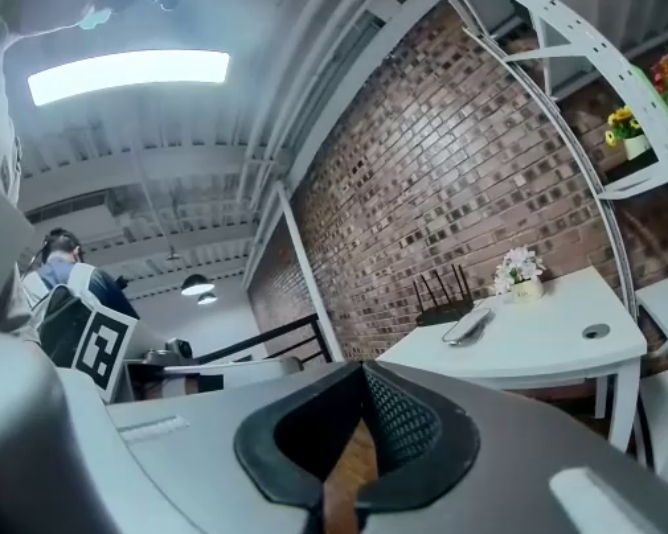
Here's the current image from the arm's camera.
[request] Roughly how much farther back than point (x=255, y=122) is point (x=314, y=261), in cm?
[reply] 80
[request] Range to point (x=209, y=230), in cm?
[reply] 335
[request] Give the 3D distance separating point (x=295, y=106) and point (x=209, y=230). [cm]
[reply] 284
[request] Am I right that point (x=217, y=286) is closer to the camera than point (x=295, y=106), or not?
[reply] no
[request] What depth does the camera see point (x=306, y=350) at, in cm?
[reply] 260
